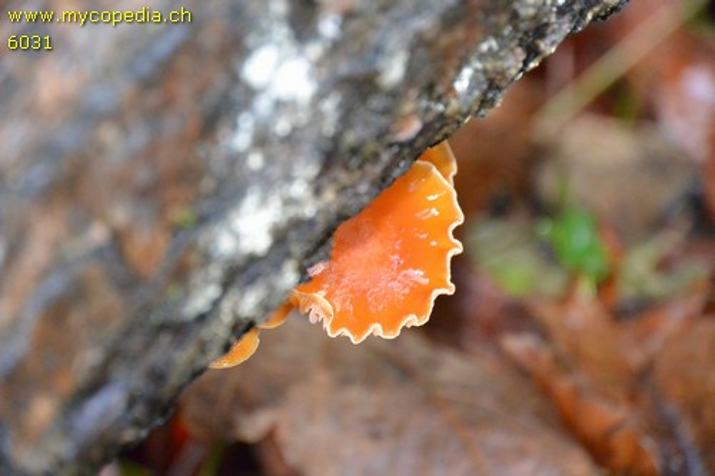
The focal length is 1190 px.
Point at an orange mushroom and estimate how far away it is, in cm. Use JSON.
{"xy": [382, 262], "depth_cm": 16.8}
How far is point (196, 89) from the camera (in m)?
0.130
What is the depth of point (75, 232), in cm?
13.0
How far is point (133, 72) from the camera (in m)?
0.130
